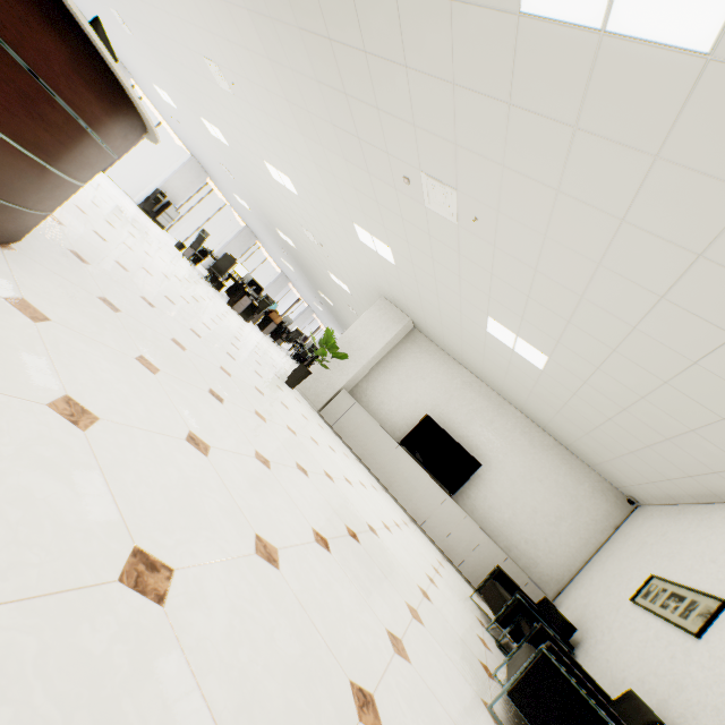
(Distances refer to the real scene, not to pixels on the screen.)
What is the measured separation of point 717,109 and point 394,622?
3.31 m

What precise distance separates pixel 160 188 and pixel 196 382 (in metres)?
15.2

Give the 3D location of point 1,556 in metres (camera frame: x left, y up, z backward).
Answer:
(0.84, -0.45, -0.85)

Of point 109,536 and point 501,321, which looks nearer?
point 109,536

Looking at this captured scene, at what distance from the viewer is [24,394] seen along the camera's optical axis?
51.8 inches

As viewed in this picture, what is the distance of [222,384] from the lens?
3586 millimetres

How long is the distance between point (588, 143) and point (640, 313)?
1489mm

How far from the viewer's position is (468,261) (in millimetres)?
4457

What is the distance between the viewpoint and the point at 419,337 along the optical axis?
335 inches

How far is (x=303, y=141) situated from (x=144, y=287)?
326 centimetres

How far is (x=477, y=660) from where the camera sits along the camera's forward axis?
3.14m

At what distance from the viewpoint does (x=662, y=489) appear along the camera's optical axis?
16.8 ft

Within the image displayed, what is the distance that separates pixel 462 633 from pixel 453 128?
4.56 meters

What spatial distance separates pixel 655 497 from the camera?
5.48m

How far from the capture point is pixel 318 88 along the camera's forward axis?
163 inches

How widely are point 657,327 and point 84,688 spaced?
3.85 m

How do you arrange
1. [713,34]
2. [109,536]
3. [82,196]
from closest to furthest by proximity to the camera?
[109,536] → [713,34] → [82,196]

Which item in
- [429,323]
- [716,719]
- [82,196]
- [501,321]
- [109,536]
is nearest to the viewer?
[109,536]

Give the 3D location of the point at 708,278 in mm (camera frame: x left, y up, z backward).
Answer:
(-2234, 545, -2340)

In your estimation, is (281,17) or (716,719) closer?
(716,719)

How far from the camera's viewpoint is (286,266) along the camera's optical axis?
61.4 ft

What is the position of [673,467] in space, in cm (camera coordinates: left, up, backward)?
(-379, -128, -442)

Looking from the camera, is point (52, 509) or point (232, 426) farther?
point (232, 426)
